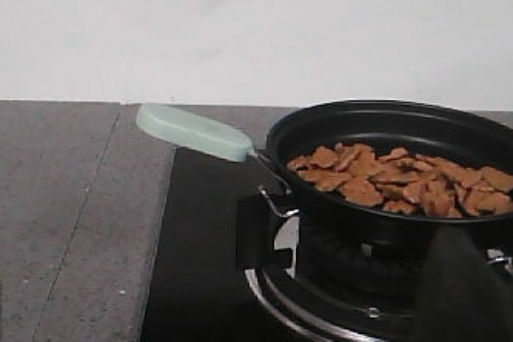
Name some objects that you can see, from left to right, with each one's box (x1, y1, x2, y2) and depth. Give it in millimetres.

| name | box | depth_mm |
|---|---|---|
| brown food piece | [308, 146, 339, 169] | 471 |
| brown food piece | [339, 177, 384, 206] | 436 |

